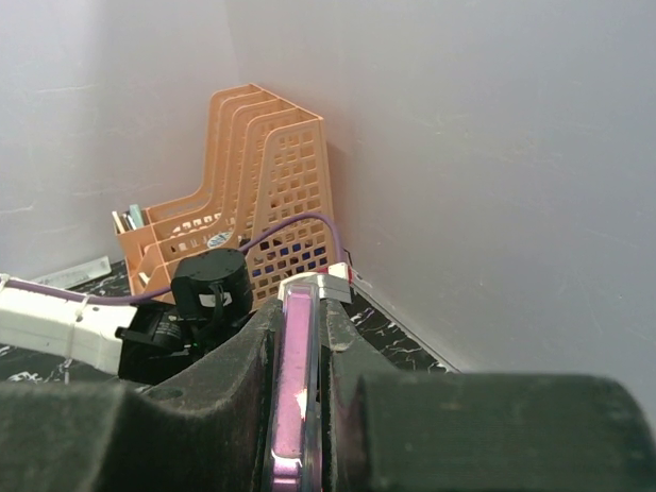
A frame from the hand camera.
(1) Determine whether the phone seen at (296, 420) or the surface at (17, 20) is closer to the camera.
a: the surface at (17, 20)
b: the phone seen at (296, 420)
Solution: b
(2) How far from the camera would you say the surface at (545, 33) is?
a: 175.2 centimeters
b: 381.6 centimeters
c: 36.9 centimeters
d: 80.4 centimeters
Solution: c
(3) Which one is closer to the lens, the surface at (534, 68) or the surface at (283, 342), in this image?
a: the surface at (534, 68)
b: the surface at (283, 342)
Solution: b
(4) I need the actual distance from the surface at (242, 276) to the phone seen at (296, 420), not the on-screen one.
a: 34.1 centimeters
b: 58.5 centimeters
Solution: a
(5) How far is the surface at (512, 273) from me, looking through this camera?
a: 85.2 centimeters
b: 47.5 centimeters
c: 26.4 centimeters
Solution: b
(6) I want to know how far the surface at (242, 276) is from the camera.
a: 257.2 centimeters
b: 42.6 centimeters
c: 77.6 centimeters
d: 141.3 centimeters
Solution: b
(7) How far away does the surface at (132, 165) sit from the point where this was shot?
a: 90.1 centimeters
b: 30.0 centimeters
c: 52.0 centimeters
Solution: a
